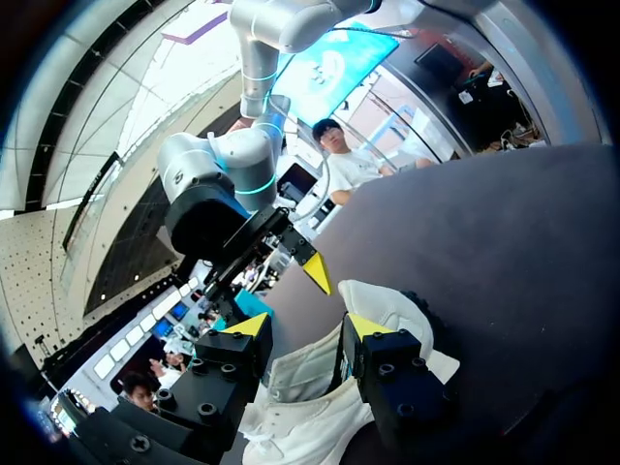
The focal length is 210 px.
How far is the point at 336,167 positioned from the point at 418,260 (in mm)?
1156

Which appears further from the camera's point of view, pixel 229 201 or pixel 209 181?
pixel 209 181

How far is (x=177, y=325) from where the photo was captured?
483.5 cm

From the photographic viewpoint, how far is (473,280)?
16.0cm

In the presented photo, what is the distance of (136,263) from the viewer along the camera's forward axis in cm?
487.4

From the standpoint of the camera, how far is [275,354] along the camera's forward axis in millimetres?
431

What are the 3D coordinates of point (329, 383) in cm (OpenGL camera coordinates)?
(2.3, -15.6, -17.8)

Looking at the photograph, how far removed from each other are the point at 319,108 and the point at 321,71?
12.85 inches

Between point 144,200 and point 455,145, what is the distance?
684.7 cm

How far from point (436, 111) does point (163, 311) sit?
7746 mm

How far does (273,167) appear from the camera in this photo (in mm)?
369

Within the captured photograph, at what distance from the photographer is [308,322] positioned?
42.5 cm

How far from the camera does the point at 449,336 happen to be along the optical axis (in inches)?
5.71

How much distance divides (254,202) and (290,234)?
214 millimetres

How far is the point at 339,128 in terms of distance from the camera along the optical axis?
50.90 inches

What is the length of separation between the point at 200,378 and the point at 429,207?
39.1 cm

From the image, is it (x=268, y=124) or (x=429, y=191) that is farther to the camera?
(x=268, y=124)

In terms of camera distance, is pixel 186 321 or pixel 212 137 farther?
pixel 186 321

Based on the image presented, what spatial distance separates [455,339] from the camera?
0.446 ft

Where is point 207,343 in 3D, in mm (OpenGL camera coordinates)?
(-43, -46, -72)

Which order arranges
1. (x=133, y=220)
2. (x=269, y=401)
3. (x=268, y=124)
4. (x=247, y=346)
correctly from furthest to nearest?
(x=133, y=220) → (x=268, y=124) → (x=269, y=401) → (x=247, y=346)

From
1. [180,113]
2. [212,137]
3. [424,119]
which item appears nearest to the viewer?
[212,137]

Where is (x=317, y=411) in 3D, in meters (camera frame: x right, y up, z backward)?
(0.006, -0.116, -0.100)
